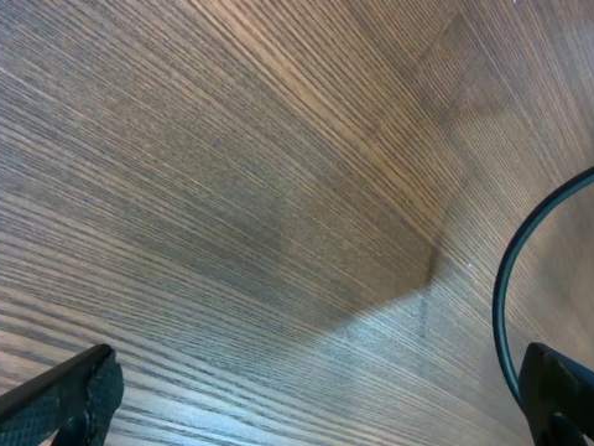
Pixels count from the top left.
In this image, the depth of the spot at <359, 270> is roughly 8.9 in.
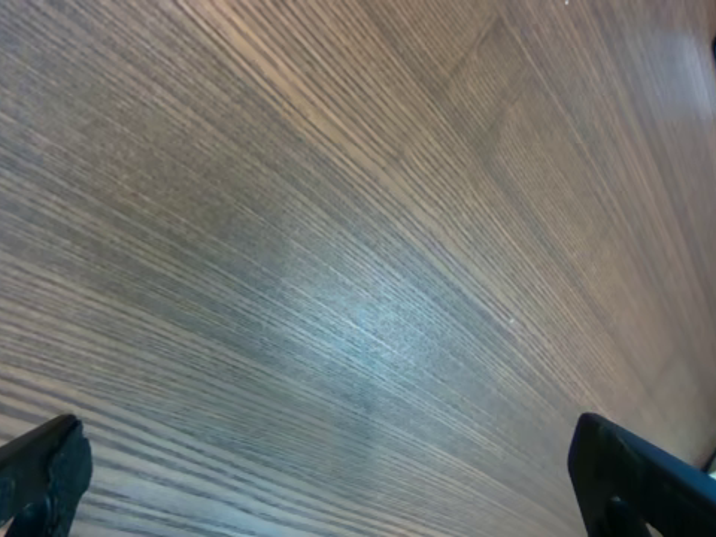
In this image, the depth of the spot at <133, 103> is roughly 5.7 in.
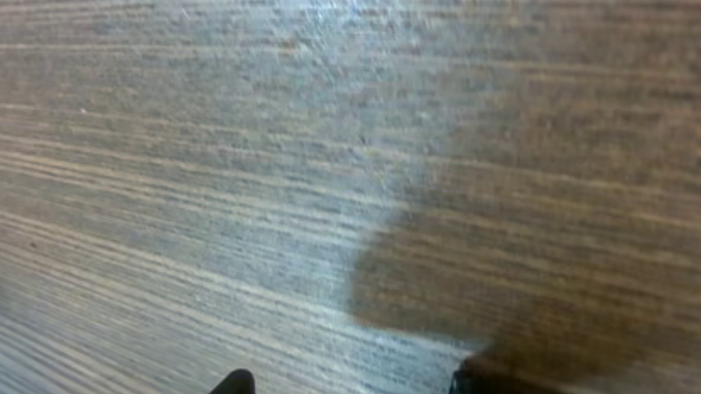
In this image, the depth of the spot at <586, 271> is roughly 3.0 in.
